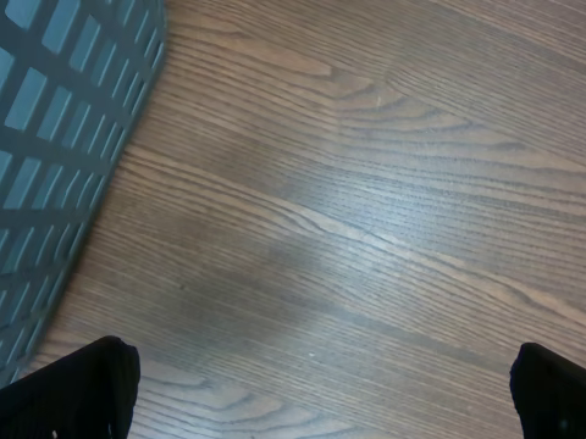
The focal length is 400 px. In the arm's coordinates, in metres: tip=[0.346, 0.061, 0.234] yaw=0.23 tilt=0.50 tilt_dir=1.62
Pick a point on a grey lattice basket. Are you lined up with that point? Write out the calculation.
Grey lattice basket: at (44, 65)
Where the gripper would land: (290, 269)
Error right in the image ~ -0.111 m
Error up in the image ~ 0.101 m
Image right, in the arm's axes = (cos(yaw), sin(yaw)) = (cos(0.23), sin(0.23)) = (0.974, 0.228)
Image up, in the arm's axes = (-sin(yaw), cos(yaw)) = (-0.228, 0.974)
Move = error right * image right + error up * image up = -0.111 * (0.974, 0.228) + 0.101 * (-0.228, 0.974) = (-0.131, 0.073) m
Target = tip + move = (0.346, 0.061) + (-0.131, 0.073) = (0.215, 0.134) m
Distance to move = sqrt((-0.131)**2 + 0.073**2) = 0.150 m
Lined up (within 0.02 m)? 0.150 >= 0.02, so no
